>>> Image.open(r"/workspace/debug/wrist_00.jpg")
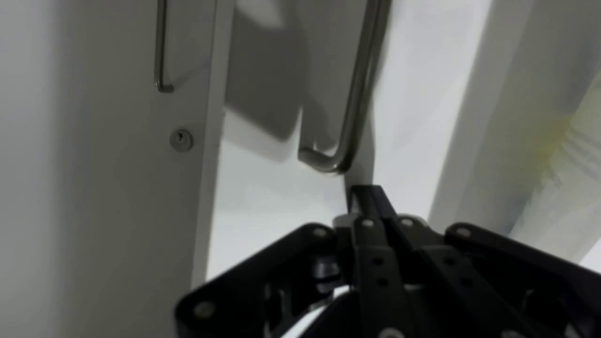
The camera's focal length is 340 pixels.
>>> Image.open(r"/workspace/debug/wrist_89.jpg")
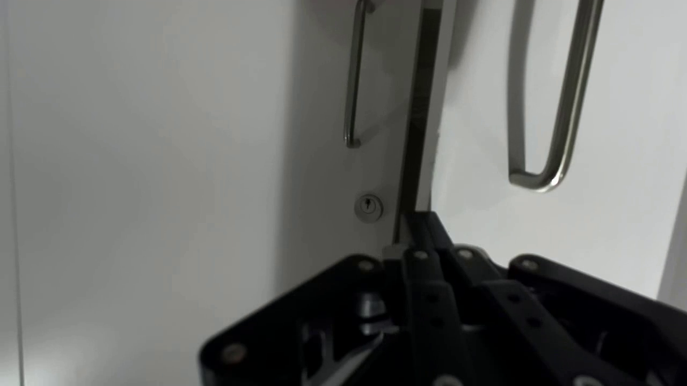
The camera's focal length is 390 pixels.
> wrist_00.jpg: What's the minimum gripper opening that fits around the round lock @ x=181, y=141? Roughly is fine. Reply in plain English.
The round lock @ x=181, y=141 measures 25 millimeters across.
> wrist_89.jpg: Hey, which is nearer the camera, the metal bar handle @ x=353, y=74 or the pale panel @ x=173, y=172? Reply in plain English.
Between the metal bar handle @ x=353, y=74 and the pale panel @ x=173, y=172, the one closer to the camera is the metal bar handle.
